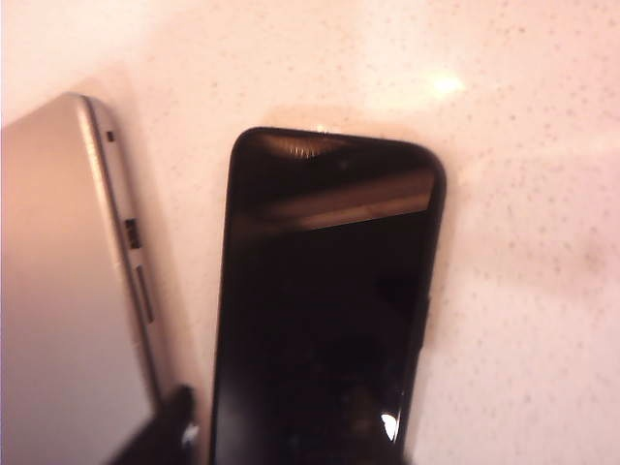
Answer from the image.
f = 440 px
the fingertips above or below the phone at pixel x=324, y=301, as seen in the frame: below
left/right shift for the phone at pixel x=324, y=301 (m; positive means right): 0.01
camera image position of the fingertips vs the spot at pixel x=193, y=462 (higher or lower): higher
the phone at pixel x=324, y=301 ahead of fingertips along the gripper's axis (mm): 56
